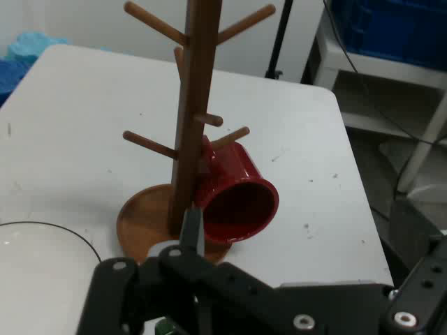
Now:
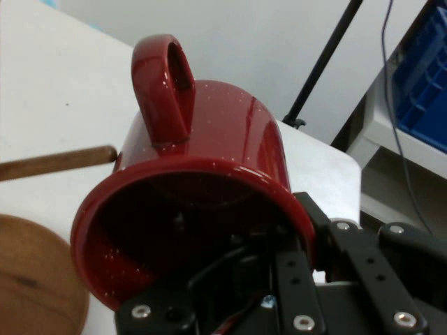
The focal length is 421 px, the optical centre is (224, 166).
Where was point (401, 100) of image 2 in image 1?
[344, 28]
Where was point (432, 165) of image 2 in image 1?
[382, 72]
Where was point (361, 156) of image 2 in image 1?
[327, 82]
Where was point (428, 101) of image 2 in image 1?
[365, 24]
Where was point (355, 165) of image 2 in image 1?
[330, 94]
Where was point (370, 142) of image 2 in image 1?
[330, 69]
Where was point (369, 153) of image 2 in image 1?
[332, 78]
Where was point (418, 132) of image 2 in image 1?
[364, 50]
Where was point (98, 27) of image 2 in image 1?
[88, 45]
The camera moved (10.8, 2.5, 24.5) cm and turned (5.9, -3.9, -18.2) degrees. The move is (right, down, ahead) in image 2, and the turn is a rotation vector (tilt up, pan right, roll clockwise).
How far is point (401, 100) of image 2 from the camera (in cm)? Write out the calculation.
Same point in image 1: (344, 28)
Lens distortion: small
With the camera's turn undone = (344, 28) rotated by (-5.9, 3.9, 18.2) degrees = (403, 120)
Shift in y = 120 - 100 = 20 px
Pixels from centre = 120 - 166 = -46 px
Depth = (focal length * move down - pixels from centre * move ahead) / shift = (421 * 2.5 - (-46) * 24.5) / 20 = (1052.5 - (-1127)) / 20 = 2179.5 / 20 = 109.0 cm
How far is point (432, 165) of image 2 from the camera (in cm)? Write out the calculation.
Same point in image 1: (382, 72)
Lens distortion: small
With the camera's turn undone = (382, 72) rotated by (-5.9, 3.9, 18.2) degrees = (428, 173)
Shift in y = 173 - 165 = 8 px, too small to triangulate
Depth ≈ 103.6 cm
